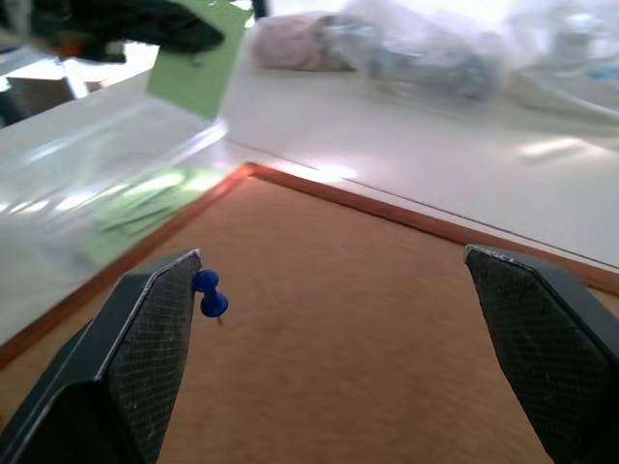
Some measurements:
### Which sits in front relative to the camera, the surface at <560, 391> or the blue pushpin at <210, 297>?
The surface at <560, 391>, it seems.

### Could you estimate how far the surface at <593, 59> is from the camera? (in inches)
I'd estimate 14.9 inches.

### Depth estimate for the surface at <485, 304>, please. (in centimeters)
Approximately 9.4 centimeters.

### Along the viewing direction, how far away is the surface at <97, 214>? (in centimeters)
37.9 centimeters from the camera.

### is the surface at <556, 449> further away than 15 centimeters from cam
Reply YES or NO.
NO.

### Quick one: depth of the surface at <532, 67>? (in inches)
Roughly 16.3 inches.

